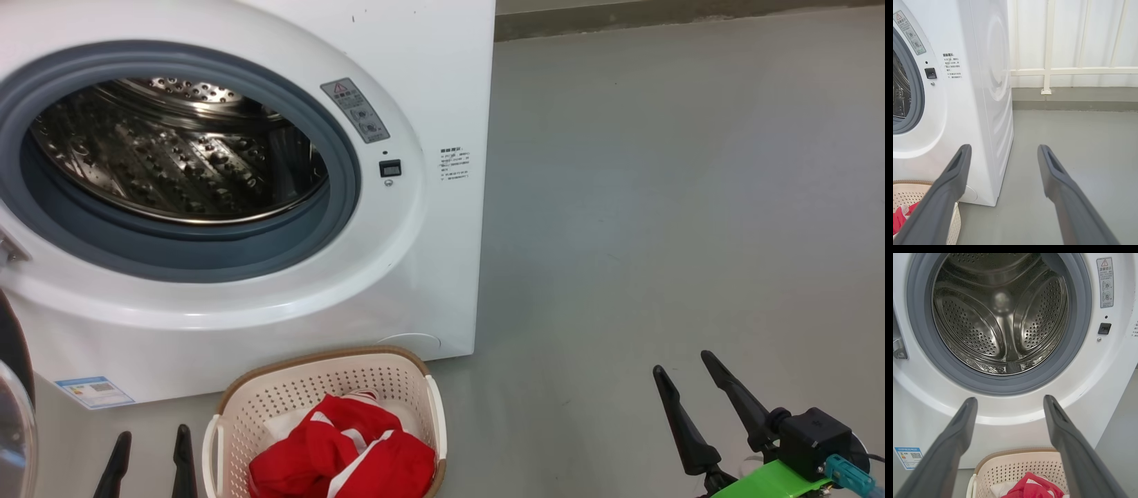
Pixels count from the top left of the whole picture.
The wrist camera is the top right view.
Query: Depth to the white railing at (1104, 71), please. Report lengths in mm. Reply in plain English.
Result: I'd say 1061 mm.
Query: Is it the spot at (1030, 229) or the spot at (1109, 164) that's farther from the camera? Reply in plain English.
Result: The spot at (1109, 164), I'd say.
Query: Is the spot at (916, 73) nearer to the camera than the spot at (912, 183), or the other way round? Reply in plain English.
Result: It looks like the spot at (916, 73) is nearer.
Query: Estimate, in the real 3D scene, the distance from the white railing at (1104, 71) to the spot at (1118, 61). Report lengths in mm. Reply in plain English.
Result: The distance is about 104 mm.
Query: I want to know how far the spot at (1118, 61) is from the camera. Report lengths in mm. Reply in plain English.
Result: About 1064 mm from the camera.
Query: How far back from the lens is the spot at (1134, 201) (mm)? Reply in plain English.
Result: 550 mm, roughly.
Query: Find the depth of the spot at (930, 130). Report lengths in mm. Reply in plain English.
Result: About 402 mm from the camera.
